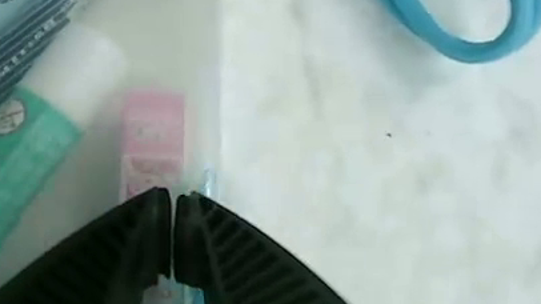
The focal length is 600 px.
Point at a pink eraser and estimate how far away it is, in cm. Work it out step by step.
Location: (153, 114)
Edge pixels: (121, 144), (184, 146)
Apparent span = √((184 − 121)² + (146 − 144)²) = 63 px
Physical span ≈ 1.7 cm
Depth = focal length × physical span ÷ apparent span = 600 × 1.7 ÷ 63 = 16.2 cm
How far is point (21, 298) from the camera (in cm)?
9.9
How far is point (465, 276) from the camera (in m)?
0.165
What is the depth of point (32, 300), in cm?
9.9
